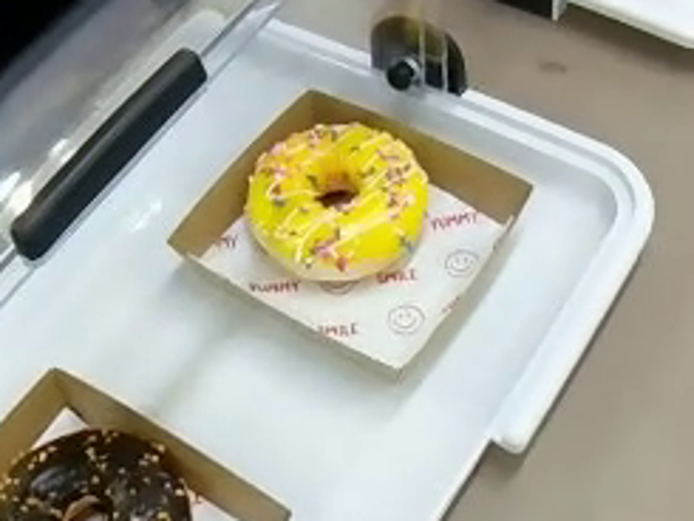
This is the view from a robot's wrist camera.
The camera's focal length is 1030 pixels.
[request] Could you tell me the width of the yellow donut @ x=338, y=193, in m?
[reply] 0.09
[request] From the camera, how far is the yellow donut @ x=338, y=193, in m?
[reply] 0.54
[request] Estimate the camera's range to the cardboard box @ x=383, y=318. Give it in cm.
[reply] 51
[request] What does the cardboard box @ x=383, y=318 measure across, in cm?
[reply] 14
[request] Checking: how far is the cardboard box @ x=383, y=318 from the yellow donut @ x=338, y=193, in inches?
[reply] 3
